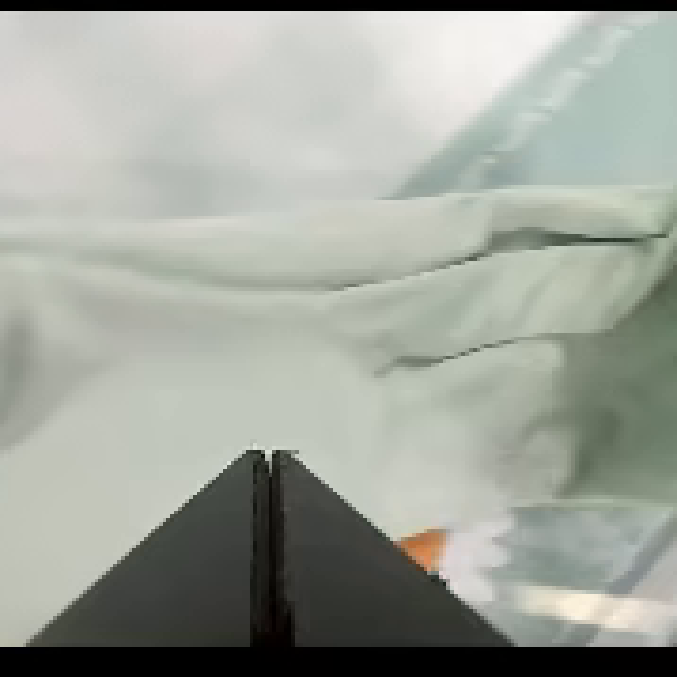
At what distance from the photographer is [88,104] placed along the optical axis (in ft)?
1.014

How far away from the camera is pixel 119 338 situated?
1.097 ft

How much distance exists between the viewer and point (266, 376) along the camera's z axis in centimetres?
37.2

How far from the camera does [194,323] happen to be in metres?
0.350

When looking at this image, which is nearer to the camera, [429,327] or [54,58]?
[54,58]

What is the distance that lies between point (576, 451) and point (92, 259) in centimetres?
27.8

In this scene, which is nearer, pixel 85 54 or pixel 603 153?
pixel 85 54

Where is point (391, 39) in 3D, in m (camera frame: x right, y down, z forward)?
(0.022, -0.123, 0.376)

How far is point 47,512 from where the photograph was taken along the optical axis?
331 mm

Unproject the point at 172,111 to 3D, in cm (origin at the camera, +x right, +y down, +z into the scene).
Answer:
(-6.0, -8.3, 32.7)

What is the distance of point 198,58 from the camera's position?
1.077ft

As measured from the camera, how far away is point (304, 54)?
0.354 m

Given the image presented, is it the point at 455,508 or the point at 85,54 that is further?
the point at 455,508

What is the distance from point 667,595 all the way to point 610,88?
0.289m

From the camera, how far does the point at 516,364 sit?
0.447 m

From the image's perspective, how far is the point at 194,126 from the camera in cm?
33.4

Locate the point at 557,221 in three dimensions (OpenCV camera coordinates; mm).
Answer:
(106, -57, 447)

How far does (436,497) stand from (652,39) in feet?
0.819

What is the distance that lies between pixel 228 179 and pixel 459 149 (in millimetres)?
115

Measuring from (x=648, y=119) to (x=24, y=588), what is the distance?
1.206ft

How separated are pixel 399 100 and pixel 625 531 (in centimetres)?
27.5
